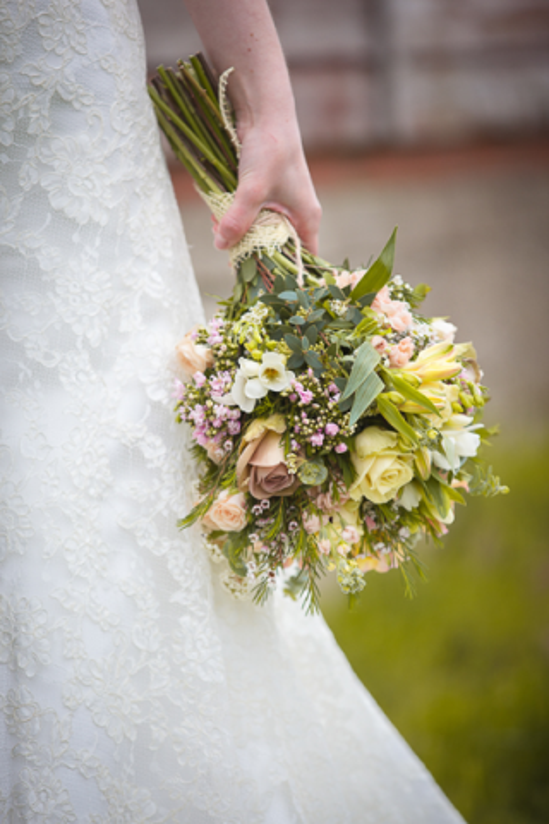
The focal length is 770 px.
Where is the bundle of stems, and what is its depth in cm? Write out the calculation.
Position in the image: (217, 160)
Edges: (162, 66), (282, 275)
Span in pixels = √((282 − 162)² + (275 − 66)²) = 241 px
True span ≈ 19.2 cm
Distance = focal length × true span ÷ span in pixels = 770 × 19.2 ÷ 241 = 61.3 cm
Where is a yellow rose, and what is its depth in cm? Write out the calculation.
Position in the image: (380, 466)
Edges: (378, 426), (378, 502)
Span in pixels = 502 − 426 = 76 px
True span ≈ 4.9 cm
Distance = focal length × true span ÷ span in pixels = 770 × 4.9 ÷ 76 = 49.6 cm
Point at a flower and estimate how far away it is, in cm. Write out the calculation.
Position in the image: (265, 460)
Edges: (263, 418), (266, 496)
Span in pixels = √((266 − 263)² + (496 − 418)²) = 78 px
True span ≈ 5.2 cm
Distance = focal length × true span ÷ span in pixels = 770 × 5.2 ÷ 78 = 51.3 cm
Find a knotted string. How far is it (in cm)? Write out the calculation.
Position in the image: (265, 222)
Edges: (220, 78), (301, 287)
Span in pixels = √((301 − 220)² + (287 − 78)²) = 224 px
True span ≈ 17.3 cm
Distance = focal length × true span ÷ span in pixels = 770 × 17.3 ÷ 224 = 59.5 cm
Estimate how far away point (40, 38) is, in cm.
52.4
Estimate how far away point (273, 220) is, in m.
0.597
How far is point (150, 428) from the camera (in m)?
0.539
